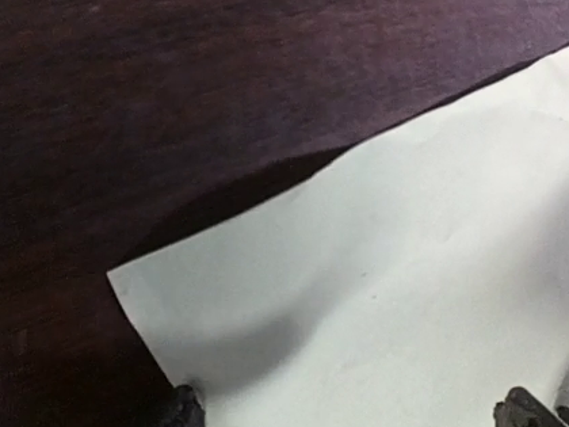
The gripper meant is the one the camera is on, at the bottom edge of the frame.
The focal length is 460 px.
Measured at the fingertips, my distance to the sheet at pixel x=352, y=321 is 1.3 in.
